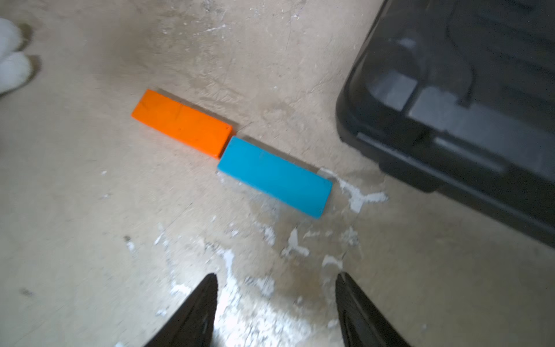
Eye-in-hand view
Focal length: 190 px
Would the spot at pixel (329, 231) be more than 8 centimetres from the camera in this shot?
Yes
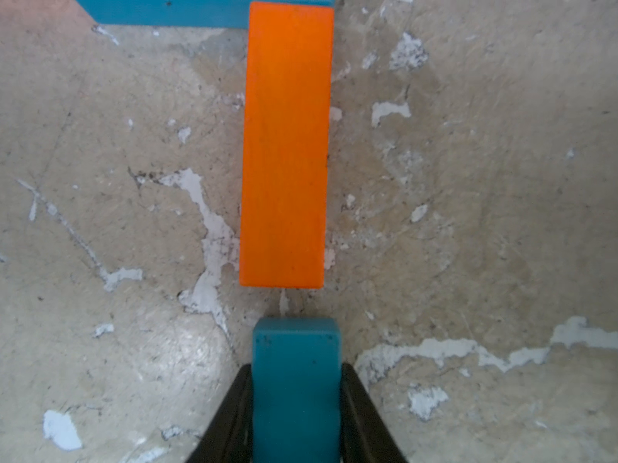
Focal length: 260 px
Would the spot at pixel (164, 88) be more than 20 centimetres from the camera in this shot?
No
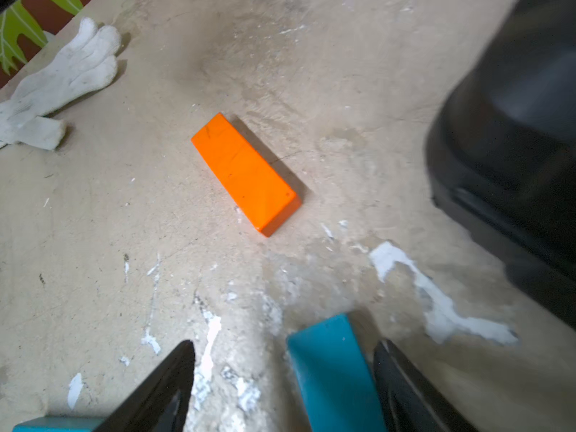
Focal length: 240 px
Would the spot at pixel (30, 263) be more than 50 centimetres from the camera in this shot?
No
